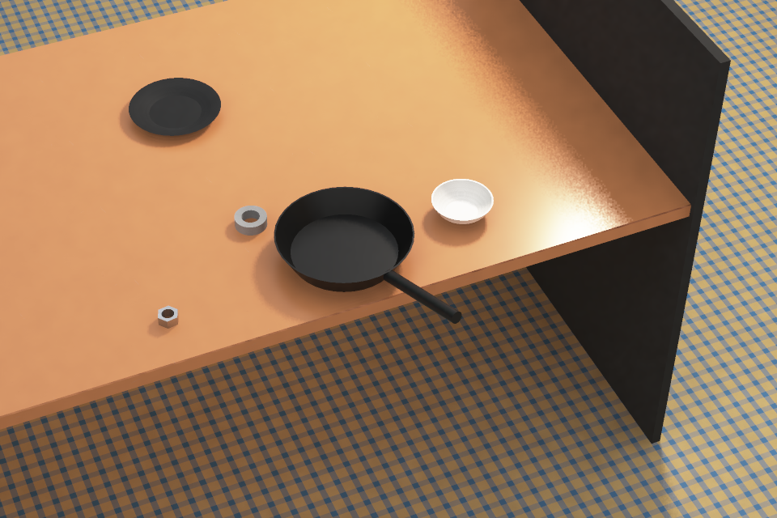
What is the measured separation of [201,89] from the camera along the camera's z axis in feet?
10.58

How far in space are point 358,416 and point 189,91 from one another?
30.43 inches

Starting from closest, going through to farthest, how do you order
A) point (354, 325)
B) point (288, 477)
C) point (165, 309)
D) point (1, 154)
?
point (165, 309) → point (1, 154) → point (288, 477) → point (354, 325)

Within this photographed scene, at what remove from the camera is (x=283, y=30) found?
338.4cm

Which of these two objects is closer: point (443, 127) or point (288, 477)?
point (443, 127)

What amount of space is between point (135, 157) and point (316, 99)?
0.37 metres

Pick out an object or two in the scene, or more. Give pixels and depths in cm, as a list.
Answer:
- plate (175, 106): 320.2 cm

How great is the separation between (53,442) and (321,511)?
1.892 feet

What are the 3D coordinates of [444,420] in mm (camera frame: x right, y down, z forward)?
(116, 334, 3509)

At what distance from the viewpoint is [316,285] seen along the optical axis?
2853 millimetres

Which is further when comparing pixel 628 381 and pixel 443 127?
pixel 628 381

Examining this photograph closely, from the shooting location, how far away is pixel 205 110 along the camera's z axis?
3188 mm

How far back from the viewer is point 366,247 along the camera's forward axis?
2.93 m

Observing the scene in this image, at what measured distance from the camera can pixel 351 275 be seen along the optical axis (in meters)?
2.88

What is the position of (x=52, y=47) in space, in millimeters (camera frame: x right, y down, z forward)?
(-661, -416, 3337)

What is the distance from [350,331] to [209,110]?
28.07 inches

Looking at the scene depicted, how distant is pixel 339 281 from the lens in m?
2.87

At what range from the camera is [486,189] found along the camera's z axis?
3.00 meters
